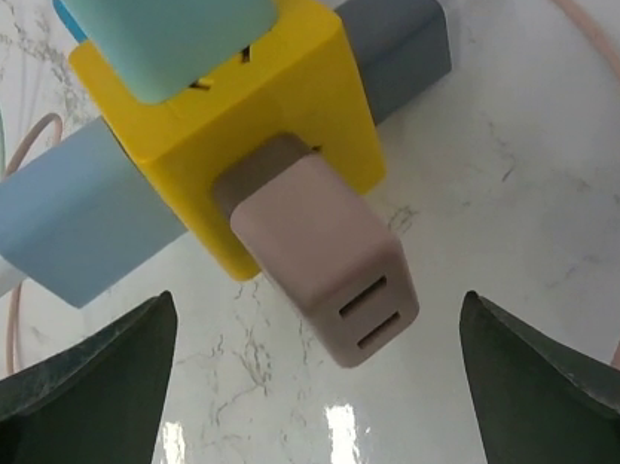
Input: Can you see whether the surface at (186,382) or the yellow socket cube @ (298,82) is farther from the camera? Reply in plain English.
Output: The surface at (186,382) is farther.
Input: Which one is closer to the lens, the surface at (241,183) or the surface at (599,133), in this image? Reply in plain English.
Output: The surface at (241,183) is in front.
Input: Guess how far the surface at (257,101) is from the lens. Roughly is fine. Reply in plain English.
Output: That's 13 cm.
Input: which of the surface at (562,168) and the surface at (326,91) does the camera see from farther away
Reply in plain English.
Output: My answer is the surface at (562,168).
Input: Camera-to-surface at (310,259) range? Roughly is fine. Reply in plain English.
Output: I'd say 12 cm.
